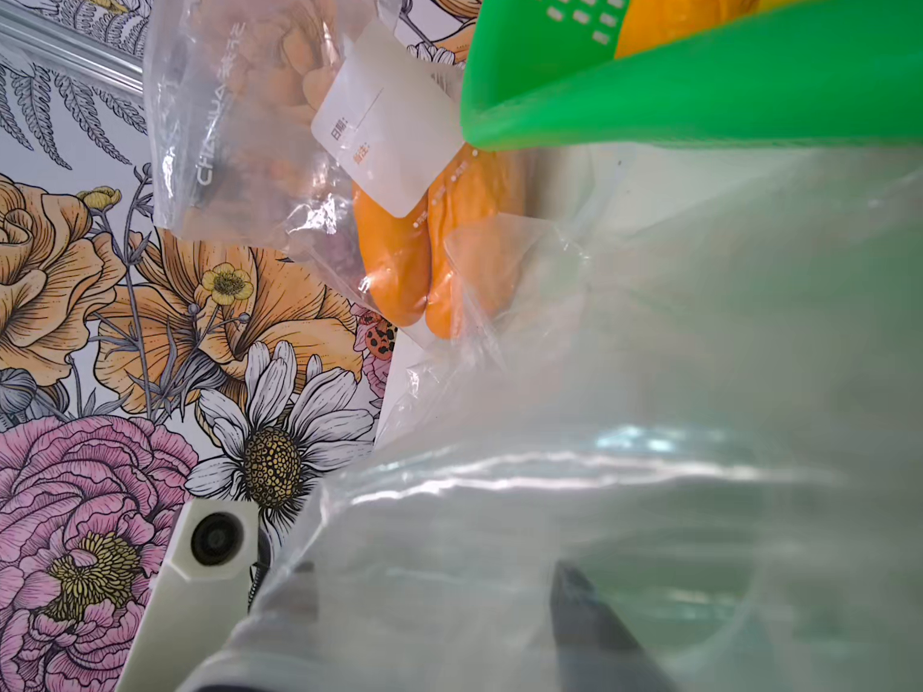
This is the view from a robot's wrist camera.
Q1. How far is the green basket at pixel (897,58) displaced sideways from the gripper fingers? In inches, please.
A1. right by 2.8 inches

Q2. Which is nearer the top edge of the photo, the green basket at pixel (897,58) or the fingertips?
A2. the green basket at pixel (897,58)

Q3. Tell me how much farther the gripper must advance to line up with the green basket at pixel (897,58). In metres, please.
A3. 0.012 metres

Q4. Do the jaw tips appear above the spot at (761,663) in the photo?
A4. yes

